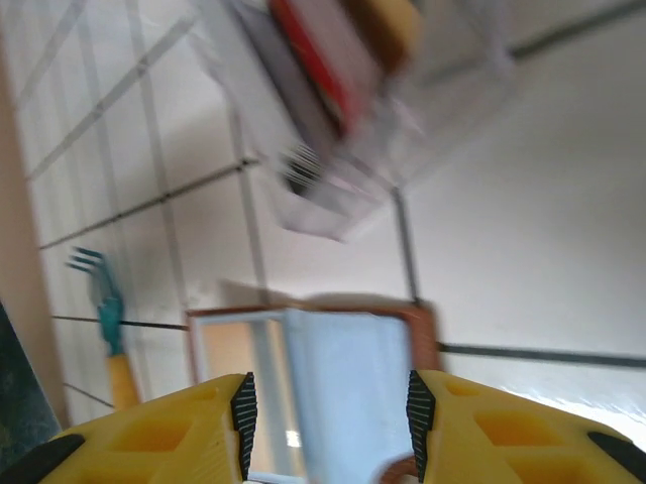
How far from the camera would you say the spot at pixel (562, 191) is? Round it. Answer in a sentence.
The estimated depth of the spot at pixel (562, 191) from the camera is 0.12 m.
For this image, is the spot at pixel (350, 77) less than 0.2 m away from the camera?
yes
